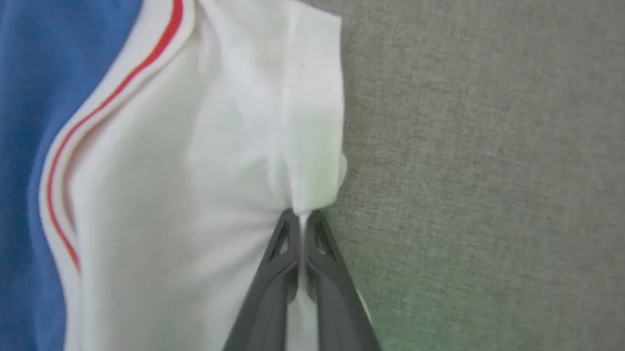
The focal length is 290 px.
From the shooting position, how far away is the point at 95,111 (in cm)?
8.8

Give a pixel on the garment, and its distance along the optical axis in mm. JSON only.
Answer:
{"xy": [177, 193], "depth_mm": 92}

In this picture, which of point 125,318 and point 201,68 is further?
point 201,68

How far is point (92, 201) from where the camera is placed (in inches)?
3.12

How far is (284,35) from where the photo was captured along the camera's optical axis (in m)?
0.10

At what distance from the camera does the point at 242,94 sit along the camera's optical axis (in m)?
0.10

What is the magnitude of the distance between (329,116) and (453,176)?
0.05m

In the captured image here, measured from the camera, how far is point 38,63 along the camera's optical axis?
93 millimetres

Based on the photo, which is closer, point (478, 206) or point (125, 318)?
point (125, 318)

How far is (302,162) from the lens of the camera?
0.09 metres

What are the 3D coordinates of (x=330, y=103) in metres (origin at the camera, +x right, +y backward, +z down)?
(0.006, -0.095, -0.023)

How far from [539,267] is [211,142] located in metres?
0.12

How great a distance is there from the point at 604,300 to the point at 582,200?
37mm

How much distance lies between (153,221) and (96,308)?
0.095ft

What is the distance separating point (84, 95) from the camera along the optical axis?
0.304ft

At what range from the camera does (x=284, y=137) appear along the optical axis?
0.09 metres

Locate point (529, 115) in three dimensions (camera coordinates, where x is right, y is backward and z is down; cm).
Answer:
(7.8, -10.5, -2.2)
